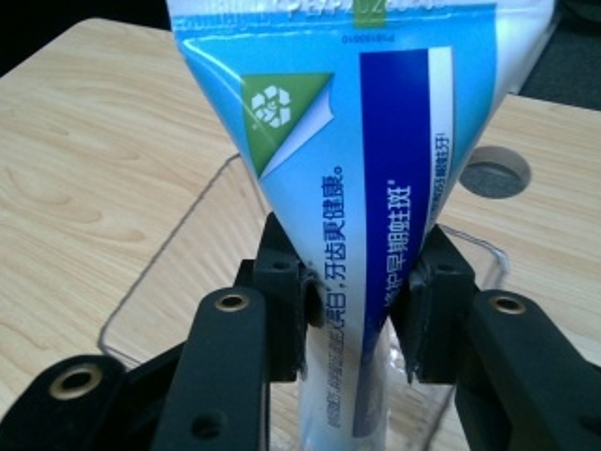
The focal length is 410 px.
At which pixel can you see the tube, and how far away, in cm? (357,141), 6.9 cm
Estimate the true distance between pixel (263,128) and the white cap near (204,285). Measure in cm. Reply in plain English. The camera can't see the white cap from here.
